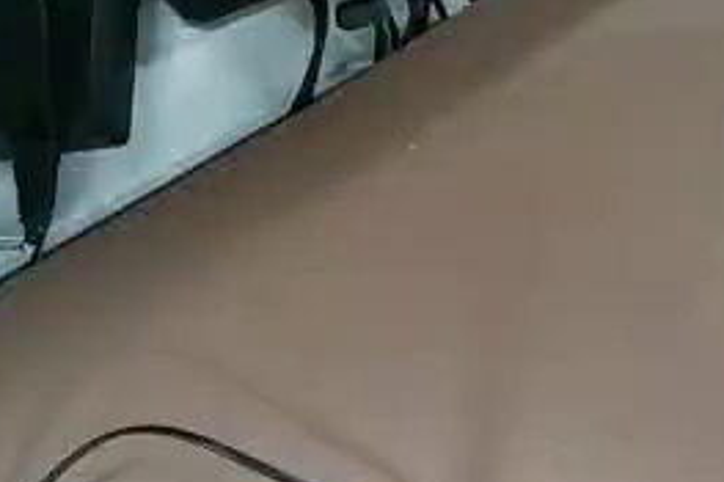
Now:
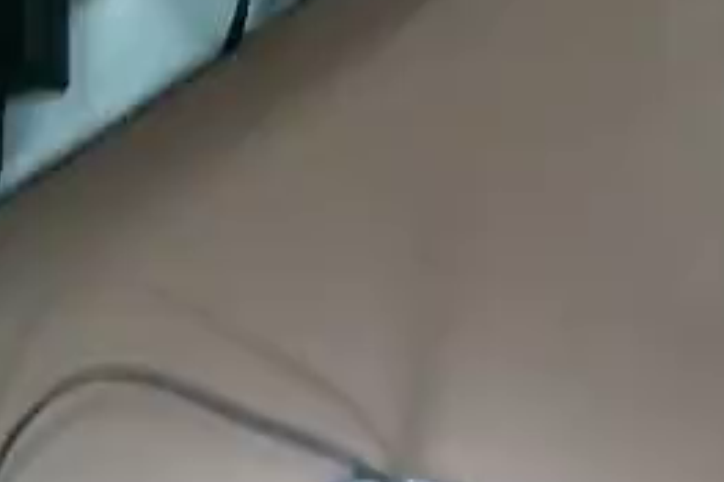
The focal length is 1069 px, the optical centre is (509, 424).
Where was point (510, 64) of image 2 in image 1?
[590, 134]
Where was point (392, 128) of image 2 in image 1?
[464, 193]
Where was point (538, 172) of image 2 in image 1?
[618, 243]
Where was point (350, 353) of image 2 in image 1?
[412, 427]
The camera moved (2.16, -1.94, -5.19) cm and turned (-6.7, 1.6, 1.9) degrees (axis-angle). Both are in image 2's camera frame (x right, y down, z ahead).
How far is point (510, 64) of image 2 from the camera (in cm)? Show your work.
Match in image 1: (590, 134)
Lens distortion: small
With the camera's turn undone = (590, 134) rotated by (6.7, -1.6, -1.9) degrees = (550, -7)
Shift in y = -7 − 64 = -71 px
Pixels from centre = -7 − 424 = -431 px
Depth = (focal length × move down − pixels from centre × move ahead) / shift = (1069 × (-1.94) − (-431) × (-5.19)) / (-71) = (-2073.86 − 2236.89) / (-71) = -4310.75 / (-71) = 60.7 cm
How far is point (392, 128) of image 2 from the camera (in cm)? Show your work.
Match in image 1: (464, 193)
Lens distortion: small
With the camera's turn undone = (464, 193) rotated by (6.7, -1.6, -1.9) degrees = (422, 60)
Shift in y = 60 − 128 = -68 px
Pixels from centre = 60 − 424 = -364 px
Depth = (focal length × move down − pixels from centre × move ahead) / shift = (1069 × (-1.94) − (-364) × (-5.19)) / (-68) = (-2073.86 − 1889.16) / (-68) = -3963.02 / (-68) = 58.3 cm
